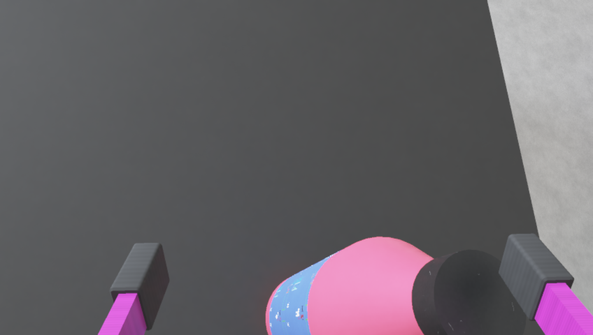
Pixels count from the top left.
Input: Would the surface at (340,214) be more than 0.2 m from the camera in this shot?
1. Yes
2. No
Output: 1.
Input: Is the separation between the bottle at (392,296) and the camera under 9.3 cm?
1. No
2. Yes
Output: 1.
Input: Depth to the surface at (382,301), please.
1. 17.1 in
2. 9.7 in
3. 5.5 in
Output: 3.
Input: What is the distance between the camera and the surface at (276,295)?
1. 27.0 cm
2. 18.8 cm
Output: 1.
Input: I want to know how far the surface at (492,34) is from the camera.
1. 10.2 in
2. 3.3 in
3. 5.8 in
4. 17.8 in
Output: 4.
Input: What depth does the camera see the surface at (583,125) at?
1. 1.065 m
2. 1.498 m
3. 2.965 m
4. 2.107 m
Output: 2.
